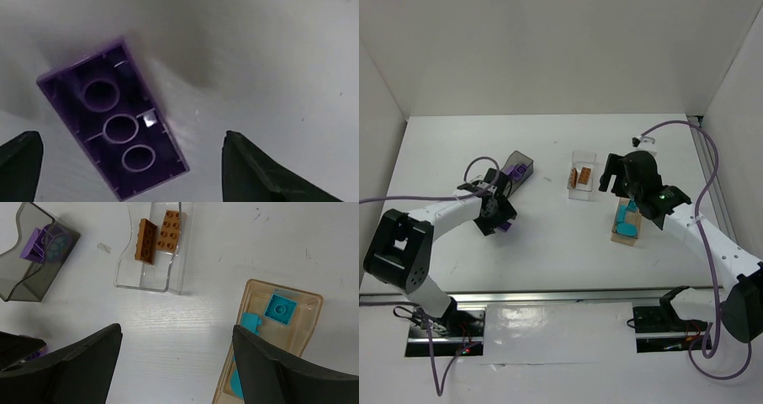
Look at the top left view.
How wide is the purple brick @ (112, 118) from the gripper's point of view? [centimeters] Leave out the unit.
3.0
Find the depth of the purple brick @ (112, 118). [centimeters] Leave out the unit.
13.9
